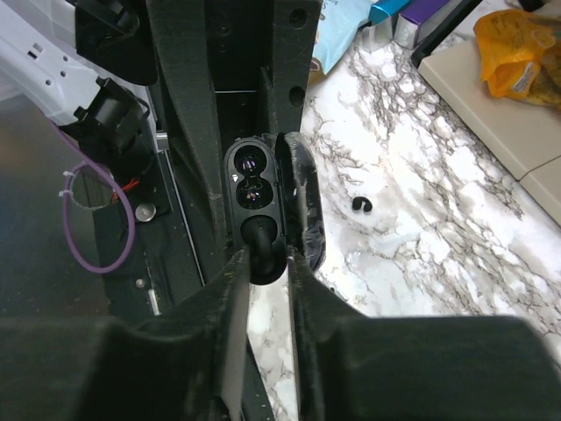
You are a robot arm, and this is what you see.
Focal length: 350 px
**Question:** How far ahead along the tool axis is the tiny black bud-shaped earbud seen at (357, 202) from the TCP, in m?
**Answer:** 0.226 meters

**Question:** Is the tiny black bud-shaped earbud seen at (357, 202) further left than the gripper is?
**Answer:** No

